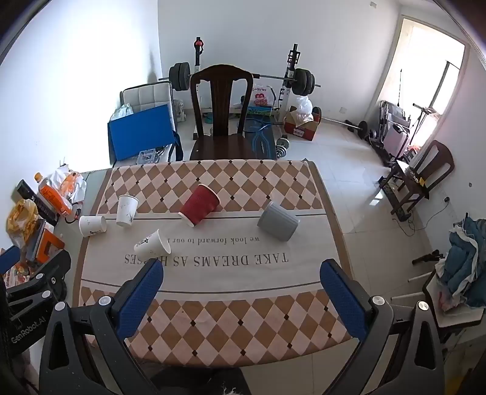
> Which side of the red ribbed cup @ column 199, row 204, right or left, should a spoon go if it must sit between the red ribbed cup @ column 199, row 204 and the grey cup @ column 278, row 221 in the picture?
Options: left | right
right
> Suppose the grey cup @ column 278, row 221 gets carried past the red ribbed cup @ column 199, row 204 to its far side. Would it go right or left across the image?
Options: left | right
left
